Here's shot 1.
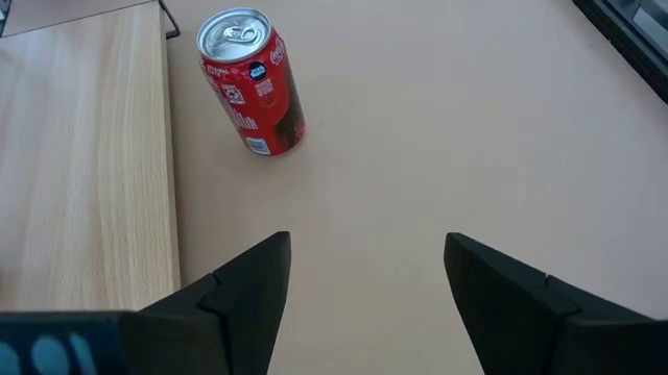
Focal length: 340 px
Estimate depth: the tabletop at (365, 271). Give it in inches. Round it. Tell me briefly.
About 11 in from the camera.
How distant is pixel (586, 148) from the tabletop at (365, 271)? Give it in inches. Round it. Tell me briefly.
~9 in
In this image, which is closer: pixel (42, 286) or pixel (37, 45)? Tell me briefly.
The nearer one is pixel (42, 286).
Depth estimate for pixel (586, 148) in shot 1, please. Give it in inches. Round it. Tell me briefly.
Approximately 12 in.
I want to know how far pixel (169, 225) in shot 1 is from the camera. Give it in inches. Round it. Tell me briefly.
Roughly 10 in from the viewpoint.
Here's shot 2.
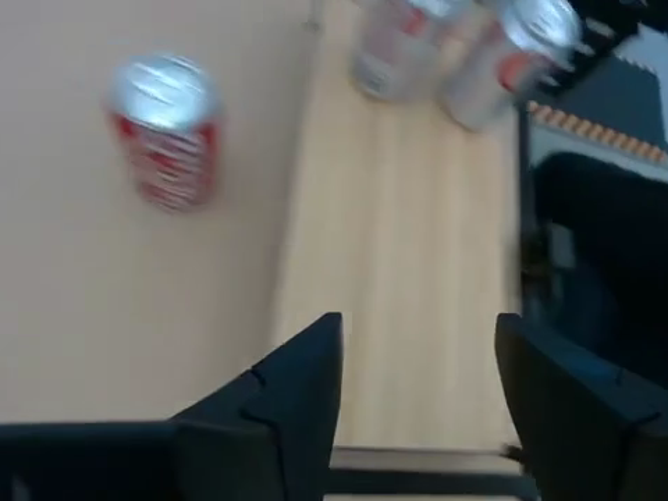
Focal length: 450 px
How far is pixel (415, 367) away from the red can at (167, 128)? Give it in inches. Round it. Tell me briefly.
~10 in
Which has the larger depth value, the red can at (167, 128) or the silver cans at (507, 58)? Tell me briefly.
It's the silver cans.
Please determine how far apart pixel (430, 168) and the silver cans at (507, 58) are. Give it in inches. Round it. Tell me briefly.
About 4 in.
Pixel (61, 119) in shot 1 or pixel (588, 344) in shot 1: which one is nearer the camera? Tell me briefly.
It looks like pixel (588, 344) in shot 1 is nearer.
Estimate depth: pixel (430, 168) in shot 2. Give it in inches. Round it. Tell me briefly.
I'd estimate 16 in.
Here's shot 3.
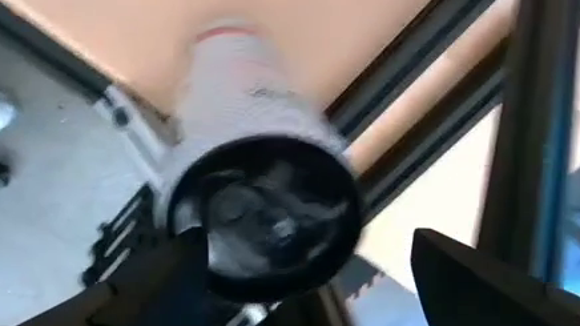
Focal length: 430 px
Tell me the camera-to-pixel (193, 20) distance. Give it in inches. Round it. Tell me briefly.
It's roughly 8 in from the lens.
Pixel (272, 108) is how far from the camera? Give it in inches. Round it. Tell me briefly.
The depth is 5 in.
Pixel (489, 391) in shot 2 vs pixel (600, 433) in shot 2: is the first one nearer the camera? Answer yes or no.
no
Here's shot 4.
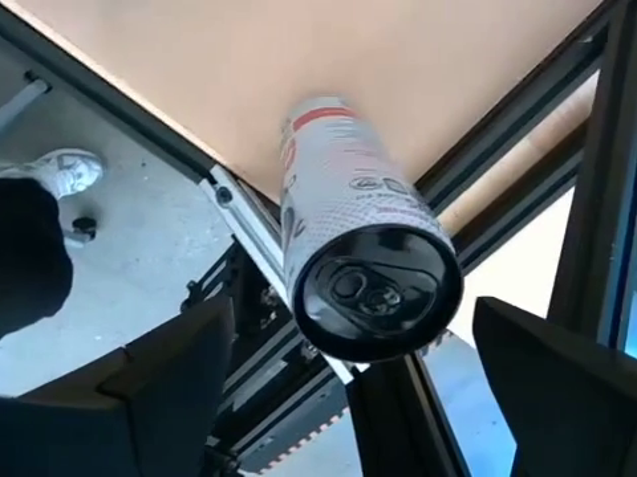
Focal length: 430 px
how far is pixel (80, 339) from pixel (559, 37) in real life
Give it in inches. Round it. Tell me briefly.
About 49 in.
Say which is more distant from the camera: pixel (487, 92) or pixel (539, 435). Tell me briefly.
That would be pixel (487, 92).
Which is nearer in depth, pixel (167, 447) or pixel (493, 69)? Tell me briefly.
Pixel (167, 447) is in front.
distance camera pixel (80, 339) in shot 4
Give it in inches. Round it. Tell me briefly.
About 44 in.
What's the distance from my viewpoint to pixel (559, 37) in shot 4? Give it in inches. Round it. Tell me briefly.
It's about 9 in away.
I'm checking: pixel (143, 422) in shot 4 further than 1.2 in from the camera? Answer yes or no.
yes
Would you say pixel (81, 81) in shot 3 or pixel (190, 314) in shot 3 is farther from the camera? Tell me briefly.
Pixel (81, 81) in shot 3 is the farther one.
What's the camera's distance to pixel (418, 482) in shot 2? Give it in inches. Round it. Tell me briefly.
Depth: 14 in.
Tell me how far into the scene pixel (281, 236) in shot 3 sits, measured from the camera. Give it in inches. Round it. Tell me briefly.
It's roughly 5 in from the lens.
